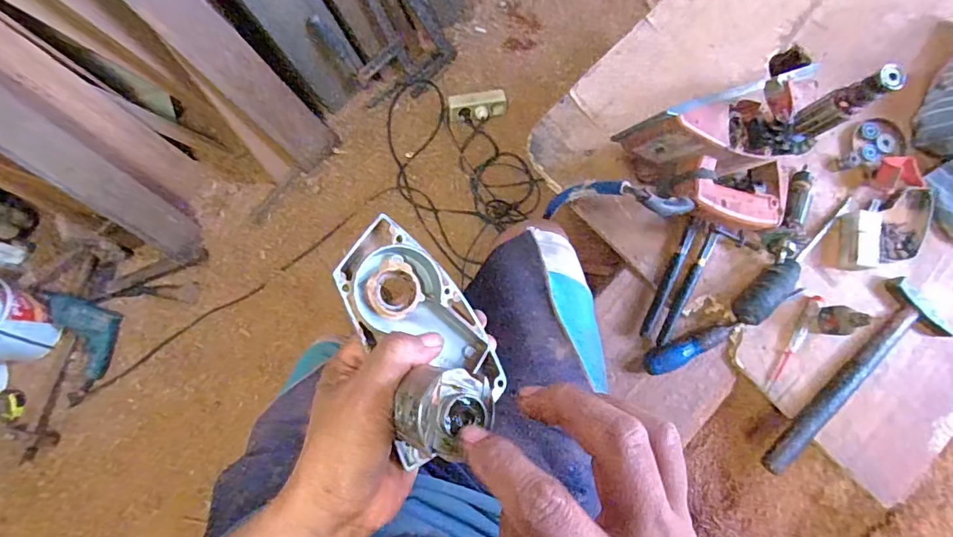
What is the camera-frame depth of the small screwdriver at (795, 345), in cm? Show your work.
Edges: (817, 295), (772, 385)
Physical size parallel to the image plane ~ 12.1 cm
Size in pixels = sqrt((817 - 772)**2 + (385 - 295)**2) = 101 px
Focal length ~ 500 px
Depth = focal length * physical size / size in pixels = 500 * 12.1 / 101 = 59.9 cm
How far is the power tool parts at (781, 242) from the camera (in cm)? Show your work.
Edges: (810, 171), (738, 323)
Physical size parallel to the image plane ~ 20.4 cm
Size in pixels = sqrt((810 - 738)**2 + (323 - 171)**2) = 168 px
Depth = focal length * physical size / size in pixels = 500 * 20.4 / 168 = 60.7 cm
